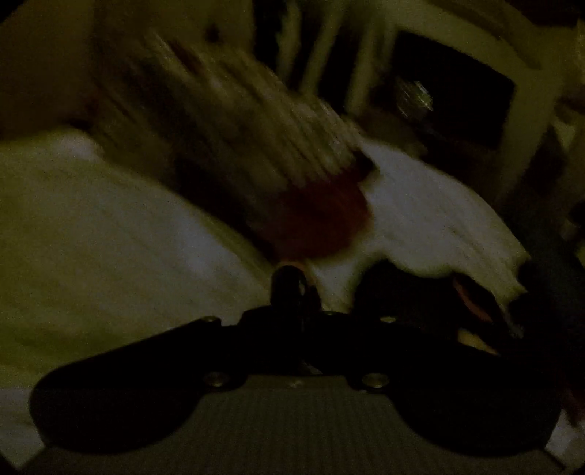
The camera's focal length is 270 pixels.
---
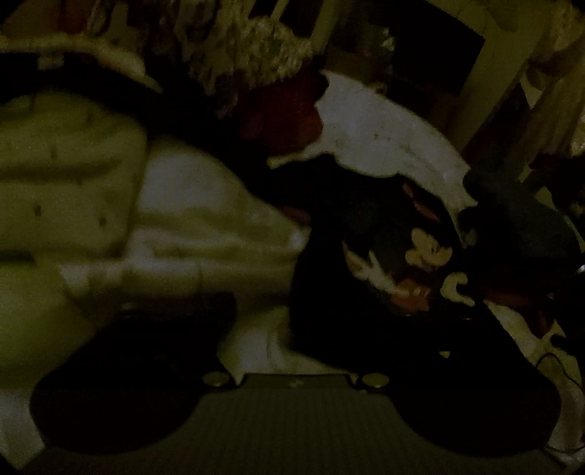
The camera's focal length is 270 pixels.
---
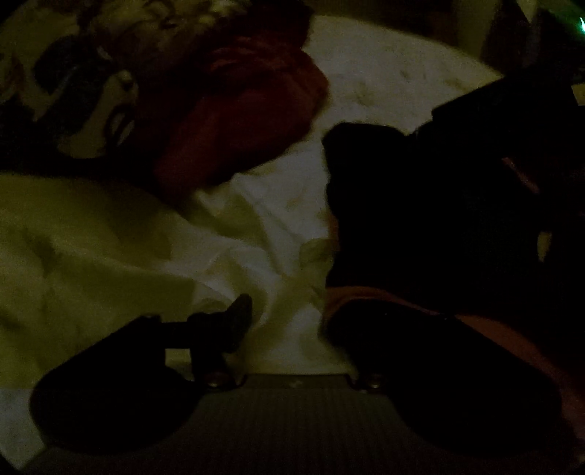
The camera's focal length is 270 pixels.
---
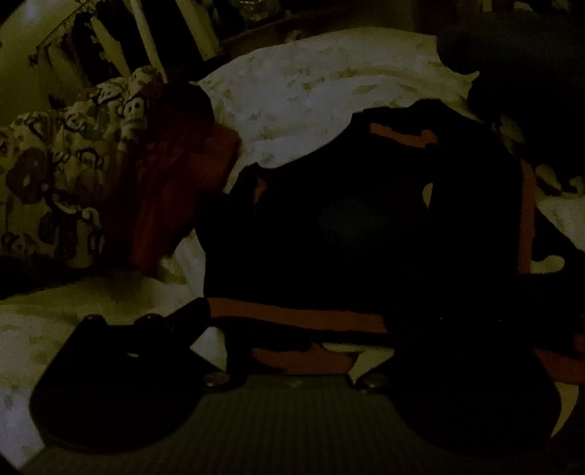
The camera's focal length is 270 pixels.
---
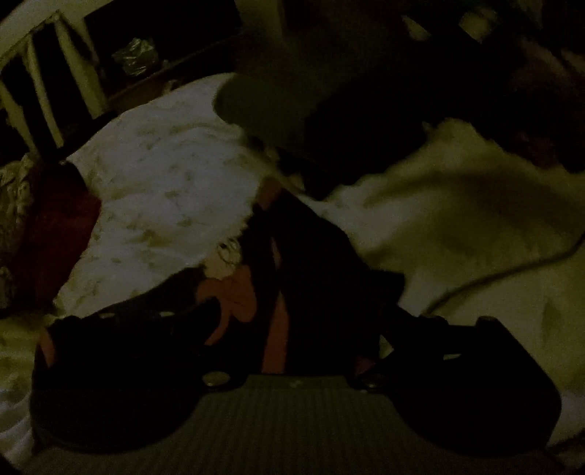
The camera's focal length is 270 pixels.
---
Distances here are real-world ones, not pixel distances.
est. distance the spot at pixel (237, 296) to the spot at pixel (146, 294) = 16 cm
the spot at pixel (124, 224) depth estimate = 46 cm
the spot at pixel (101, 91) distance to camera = 136 cm
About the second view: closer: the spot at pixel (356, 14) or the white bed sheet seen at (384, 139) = the white bed sheet seen at (384, 139)
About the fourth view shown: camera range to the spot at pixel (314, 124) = 42 cm
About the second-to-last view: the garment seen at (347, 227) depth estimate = 27 cm
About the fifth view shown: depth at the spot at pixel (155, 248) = 39 cm
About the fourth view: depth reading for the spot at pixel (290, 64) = 63 cm
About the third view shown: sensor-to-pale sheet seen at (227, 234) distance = 23 cm
